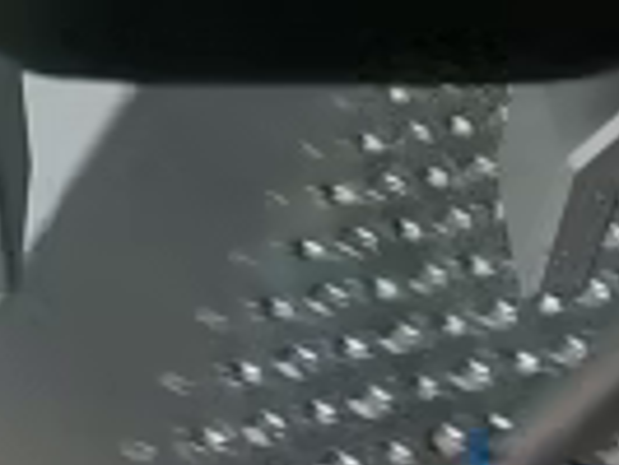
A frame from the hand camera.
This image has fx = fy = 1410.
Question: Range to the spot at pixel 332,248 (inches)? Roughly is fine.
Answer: 14 in from the camera.

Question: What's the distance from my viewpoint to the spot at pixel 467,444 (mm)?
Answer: The spot at pixel 467,444 sits about 349 mm away.

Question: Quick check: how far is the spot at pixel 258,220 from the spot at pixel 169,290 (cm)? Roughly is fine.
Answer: ~3 cm

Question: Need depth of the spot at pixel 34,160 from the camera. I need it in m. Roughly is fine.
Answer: Depth: 0.36 m.

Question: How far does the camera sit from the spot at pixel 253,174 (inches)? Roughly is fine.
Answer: 15 in from the camera.

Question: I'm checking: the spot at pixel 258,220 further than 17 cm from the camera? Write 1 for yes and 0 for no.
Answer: 1

